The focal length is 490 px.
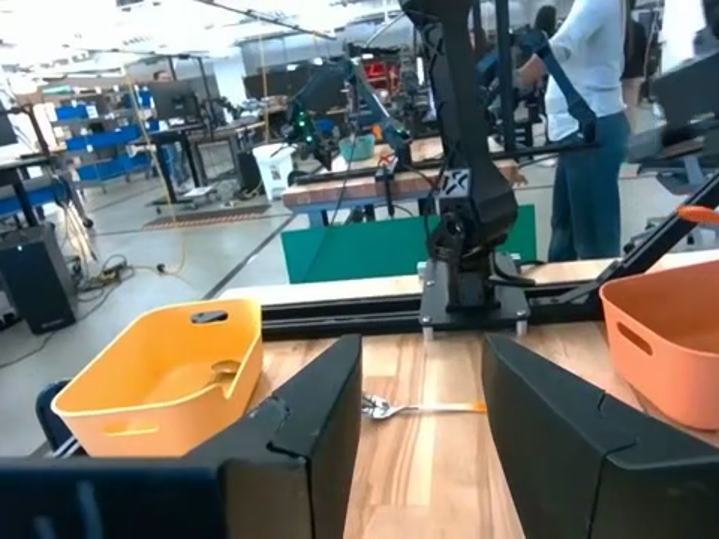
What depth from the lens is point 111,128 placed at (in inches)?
191.16

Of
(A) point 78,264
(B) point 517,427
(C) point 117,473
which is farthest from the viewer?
(A) point 78,264

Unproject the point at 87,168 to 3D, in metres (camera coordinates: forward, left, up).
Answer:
(5.022, 2.747, 1.023)

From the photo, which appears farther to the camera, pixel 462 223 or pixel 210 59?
pixel 210 59

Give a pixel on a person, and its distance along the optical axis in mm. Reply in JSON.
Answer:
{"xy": [589, 90], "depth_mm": 1456}

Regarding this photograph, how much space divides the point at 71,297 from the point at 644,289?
11.551 feet

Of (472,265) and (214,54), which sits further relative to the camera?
(214,54)

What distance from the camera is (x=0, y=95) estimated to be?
12.200 feet

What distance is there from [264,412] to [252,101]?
17.288ft

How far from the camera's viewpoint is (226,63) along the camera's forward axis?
484.3 cm

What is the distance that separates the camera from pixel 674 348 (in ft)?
1.101

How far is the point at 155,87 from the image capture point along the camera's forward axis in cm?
478.8

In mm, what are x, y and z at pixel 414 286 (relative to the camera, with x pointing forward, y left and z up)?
(693, -79, -25)

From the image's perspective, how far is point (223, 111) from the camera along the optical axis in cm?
519.8

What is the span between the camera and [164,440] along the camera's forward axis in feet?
1.293

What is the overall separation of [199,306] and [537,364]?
536 millimetres

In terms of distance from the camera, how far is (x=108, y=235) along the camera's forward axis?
4983 millimetres

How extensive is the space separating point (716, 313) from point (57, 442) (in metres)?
0.686
